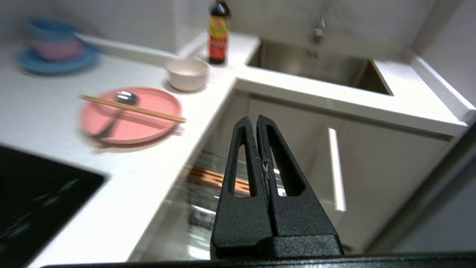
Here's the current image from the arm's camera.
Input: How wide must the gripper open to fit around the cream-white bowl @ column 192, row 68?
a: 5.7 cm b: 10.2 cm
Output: b
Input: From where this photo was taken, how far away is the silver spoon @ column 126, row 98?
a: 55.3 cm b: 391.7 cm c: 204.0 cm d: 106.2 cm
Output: a
